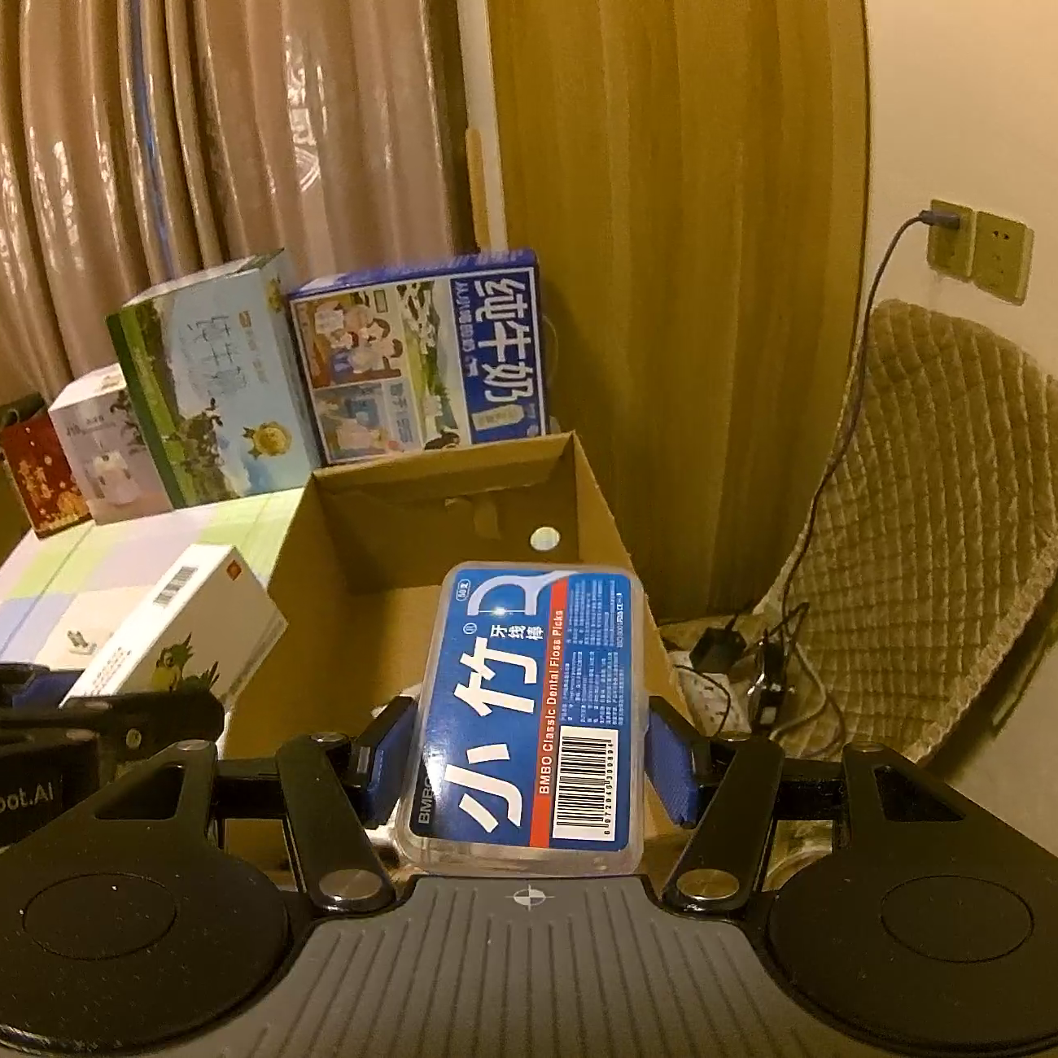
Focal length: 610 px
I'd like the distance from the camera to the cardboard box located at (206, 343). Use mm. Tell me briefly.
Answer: Maybe 558 millimetres.
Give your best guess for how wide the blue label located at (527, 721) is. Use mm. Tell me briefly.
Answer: About 42 millimetres, judging by the image.
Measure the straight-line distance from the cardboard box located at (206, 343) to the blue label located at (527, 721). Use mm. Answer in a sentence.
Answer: My estimate is 617 millimetres.
